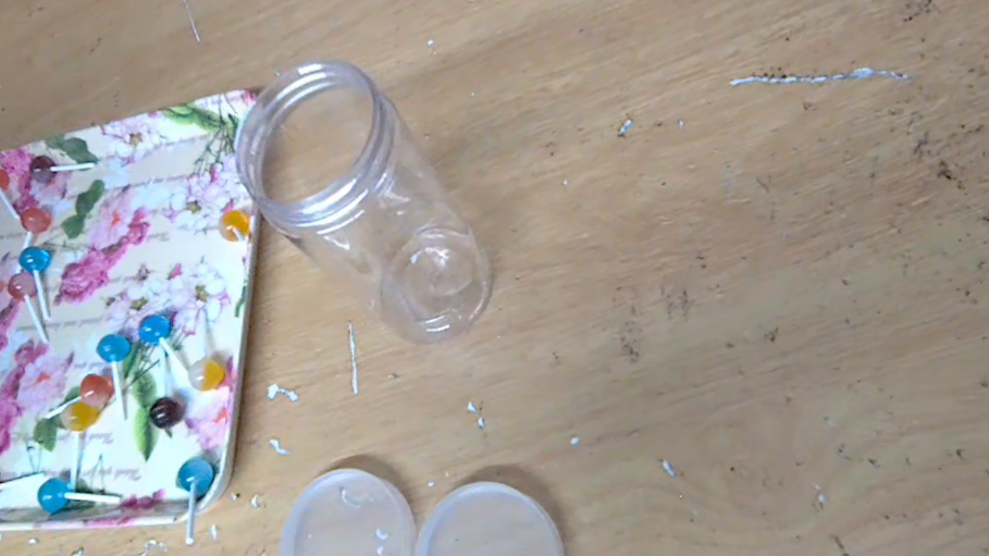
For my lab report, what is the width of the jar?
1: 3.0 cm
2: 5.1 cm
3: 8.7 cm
2

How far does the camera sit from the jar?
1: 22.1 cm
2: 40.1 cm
1

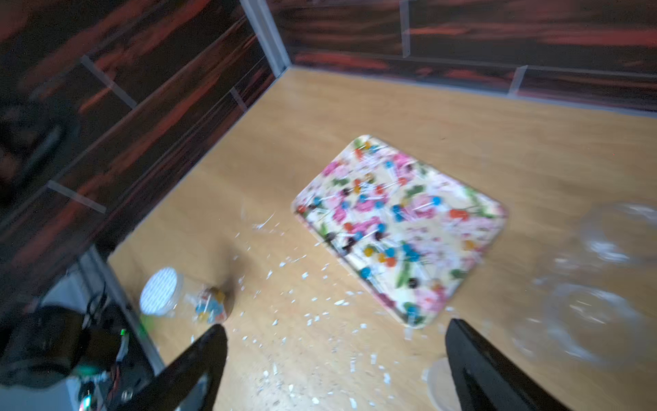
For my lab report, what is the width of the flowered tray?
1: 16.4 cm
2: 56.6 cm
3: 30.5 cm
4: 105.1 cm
3

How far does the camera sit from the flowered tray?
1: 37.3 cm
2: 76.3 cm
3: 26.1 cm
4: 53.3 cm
1

